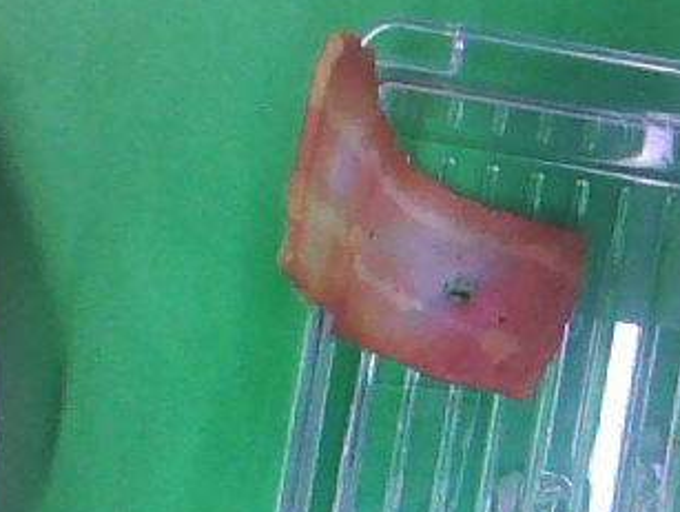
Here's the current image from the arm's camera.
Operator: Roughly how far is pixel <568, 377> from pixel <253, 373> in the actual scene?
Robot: Straight line: 76 mm.
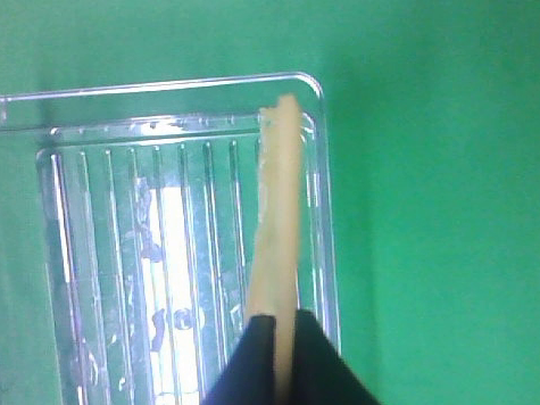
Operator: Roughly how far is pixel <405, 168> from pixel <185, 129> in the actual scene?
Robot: Straight line: 93 mm.
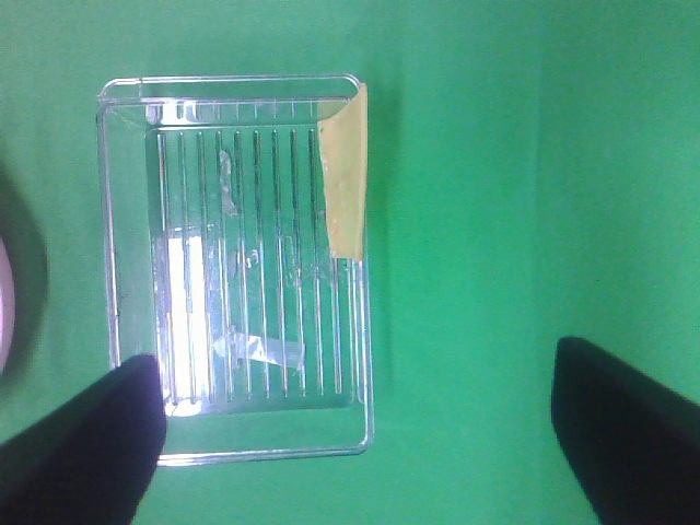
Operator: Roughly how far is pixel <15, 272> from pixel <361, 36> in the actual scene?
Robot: Straight line: 246 mm.
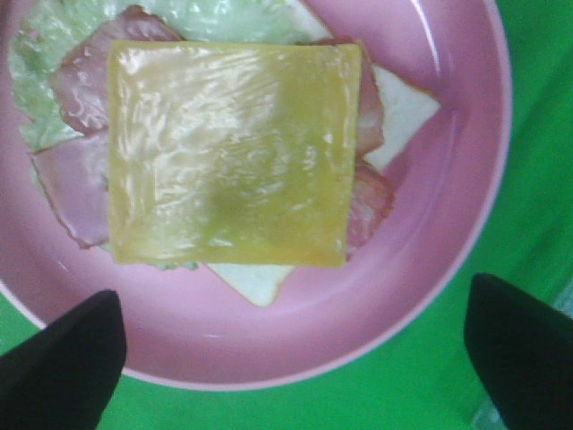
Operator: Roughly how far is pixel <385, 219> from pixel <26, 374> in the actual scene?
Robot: Straight line: 149 mm.
